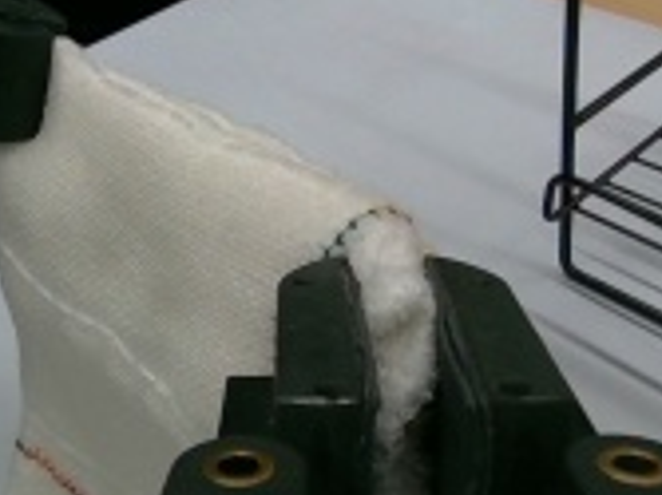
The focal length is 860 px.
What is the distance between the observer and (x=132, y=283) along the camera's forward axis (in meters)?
0.157

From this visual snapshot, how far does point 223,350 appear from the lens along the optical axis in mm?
130

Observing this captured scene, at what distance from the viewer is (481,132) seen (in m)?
0.399

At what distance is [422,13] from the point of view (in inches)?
19.42

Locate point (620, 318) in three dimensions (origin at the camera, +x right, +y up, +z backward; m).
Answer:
(0.101, -0.025, -0.303)

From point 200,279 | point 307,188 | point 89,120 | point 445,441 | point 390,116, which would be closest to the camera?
point 445,441

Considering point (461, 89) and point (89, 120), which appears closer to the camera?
point (89, 120)

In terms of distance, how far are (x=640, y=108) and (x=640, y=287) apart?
11.5cm

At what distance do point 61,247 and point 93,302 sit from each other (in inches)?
0.51

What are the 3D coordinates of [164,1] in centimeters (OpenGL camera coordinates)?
(-33.4, 49.2, -173.4)

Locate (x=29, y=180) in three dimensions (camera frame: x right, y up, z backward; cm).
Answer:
(-6.0, 1.3, -17.1)

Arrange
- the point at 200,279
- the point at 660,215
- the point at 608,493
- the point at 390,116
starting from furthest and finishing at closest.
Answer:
the point at 390,116 → the point at 660,215 → the point at 200,279 → the point at 608,493

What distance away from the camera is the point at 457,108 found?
16.41 inches

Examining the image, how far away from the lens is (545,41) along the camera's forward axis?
1.479 feet

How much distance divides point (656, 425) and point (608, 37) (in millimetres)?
245

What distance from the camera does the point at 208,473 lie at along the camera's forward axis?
0.218 ft

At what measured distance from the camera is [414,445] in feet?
0.299

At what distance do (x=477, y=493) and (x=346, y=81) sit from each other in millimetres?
390

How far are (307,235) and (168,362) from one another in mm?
51

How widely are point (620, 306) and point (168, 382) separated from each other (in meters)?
0.204

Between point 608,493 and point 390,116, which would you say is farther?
point 390,116

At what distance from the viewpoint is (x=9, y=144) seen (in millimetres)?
172

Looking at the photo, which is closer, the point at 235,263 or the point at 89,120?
the point at 235,263
